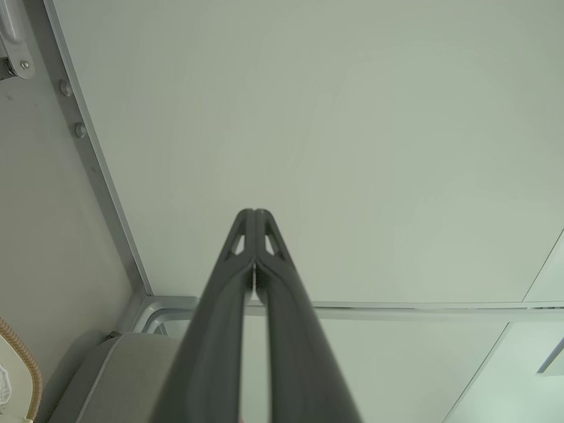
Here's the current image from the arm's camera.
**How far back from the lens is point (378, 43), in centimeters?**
Somewhere near 51.2cm.

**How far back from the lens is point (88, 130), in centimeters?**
Somewhere near 60.1cm.

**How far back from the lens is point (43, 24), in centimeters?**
Somewhere near 52.0cm.

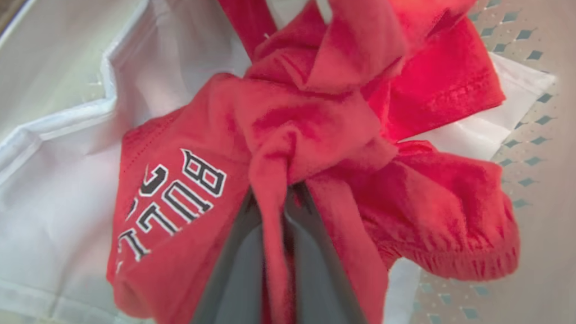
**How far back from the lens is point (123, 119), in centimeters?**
Somewhere near 13.1cm.

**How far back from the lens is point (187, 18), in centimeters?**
Somewhere near 14.6cm.

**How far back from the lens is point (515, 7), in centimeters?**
Somewhere near 15.4cm.

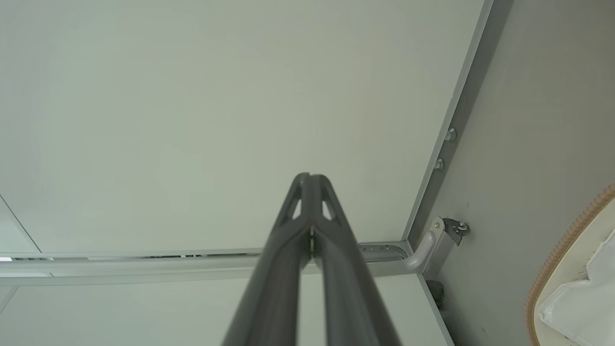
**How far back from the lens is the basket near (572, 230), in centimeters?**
Somewhere near 34.0cm.

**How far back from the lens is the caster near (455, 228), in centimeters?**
Somewhere near 73.8cm.

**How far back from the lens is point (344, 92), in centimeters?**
Somewhere near 65.1cm.

